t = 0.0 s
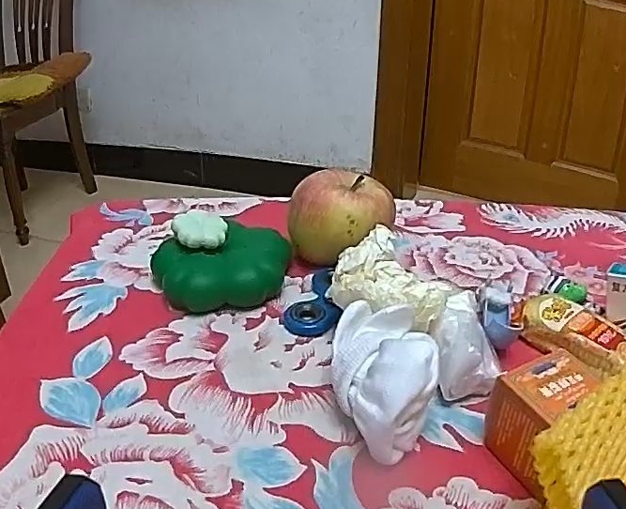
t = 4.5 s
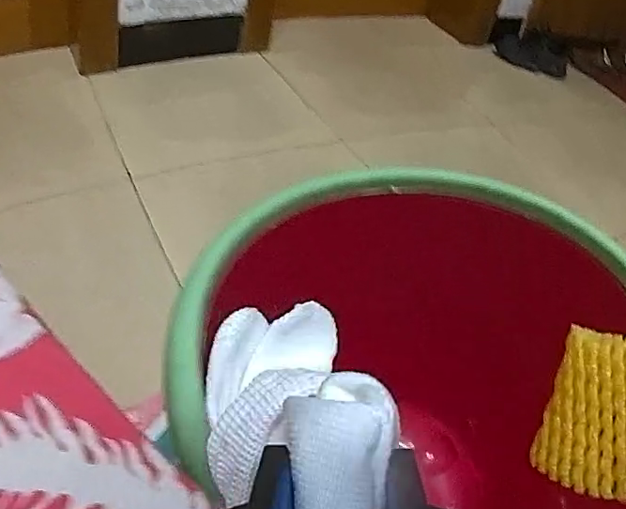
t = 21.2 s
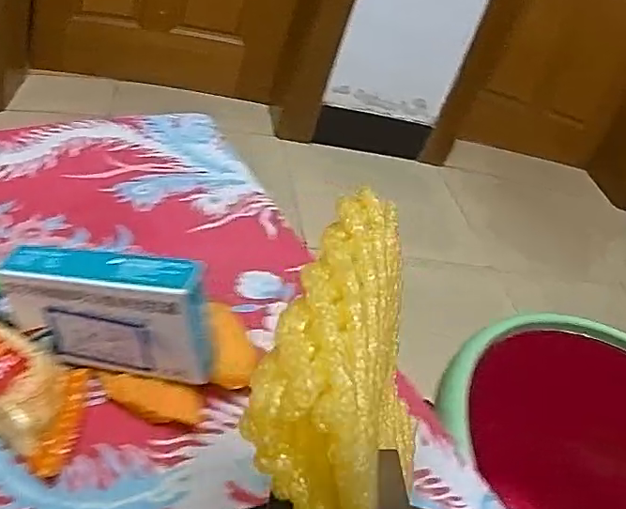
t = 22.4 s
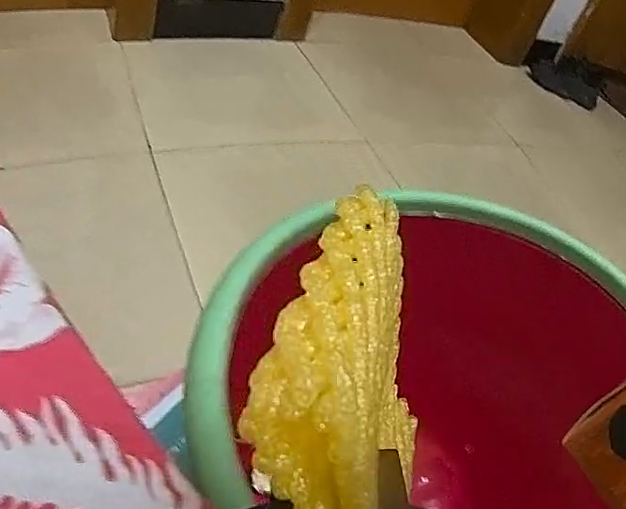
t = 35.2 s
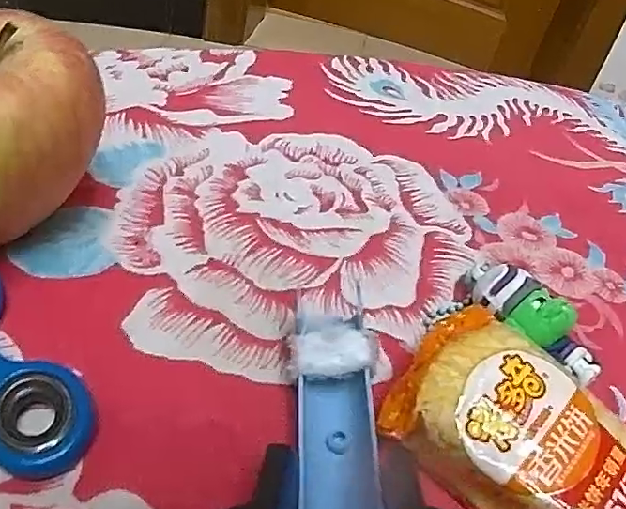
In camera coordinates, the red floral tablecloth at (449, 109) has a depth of 10 in.
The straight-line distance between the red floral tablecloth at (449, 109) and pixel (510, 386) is 6 in.
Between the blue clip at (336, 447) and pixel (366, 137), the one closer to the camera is the blue clip at (336, 447).
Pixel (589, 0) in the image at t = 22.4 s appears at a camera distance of 72 in.
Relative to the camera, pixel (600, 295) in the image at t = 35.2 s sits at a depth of 7 in.
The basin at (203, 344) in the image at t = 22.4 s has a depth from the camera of 8 in.
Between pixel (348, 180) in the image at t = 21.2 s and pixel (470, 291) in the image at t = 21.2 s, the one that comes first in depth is pixel (470, 291) in the image at t = 21.2 s.
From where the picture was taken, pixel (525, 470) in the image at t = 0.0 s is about 9 in away.
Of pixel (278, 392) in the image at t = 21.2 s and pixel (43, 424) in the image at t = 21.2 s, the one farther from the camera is pixel (43, 424) in the image at t = 21.2 s.
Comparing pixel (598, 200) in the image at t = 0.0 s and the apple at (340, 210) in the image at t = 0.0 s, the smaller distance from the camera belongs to the apple at (340, 210) in the image at t = 0.0 s.
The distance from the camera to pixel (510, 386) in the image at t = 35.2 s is 5 in.
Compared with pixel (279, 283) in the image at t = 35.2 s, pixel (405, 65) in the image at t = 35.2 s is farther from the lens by 4 in.
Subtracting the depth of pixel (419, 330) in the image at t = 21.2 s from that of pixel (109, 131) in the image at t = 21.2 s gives -30 in.
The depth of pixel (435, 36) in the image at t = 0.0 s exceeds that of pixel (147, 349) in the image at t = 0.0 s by 55 in.
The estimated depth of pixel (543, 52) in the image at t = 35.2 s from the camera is 57 in.
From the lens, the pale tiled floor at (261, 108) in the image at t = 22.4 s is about 51 in away.
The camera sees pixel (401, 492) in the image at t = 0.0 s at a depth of 9 in.
